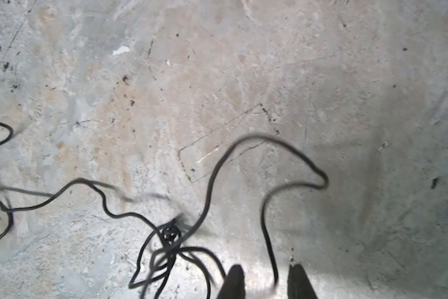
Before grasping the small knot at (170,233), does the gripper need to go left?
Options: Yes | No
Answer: Yes
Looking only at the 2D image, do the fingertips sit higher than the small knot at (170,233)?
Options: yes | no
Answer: no
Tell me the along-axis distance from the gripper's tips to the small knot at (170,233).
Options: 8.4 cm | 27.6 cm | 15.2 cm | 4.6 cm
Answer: 4.6 cm
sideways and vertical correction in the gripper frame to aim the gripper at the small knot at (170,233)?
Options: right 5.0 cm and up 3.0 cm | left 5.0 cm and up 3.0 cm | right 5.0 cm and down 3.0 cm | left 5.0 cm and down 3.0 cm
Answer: left 5.0 cm and down 3.0 cm
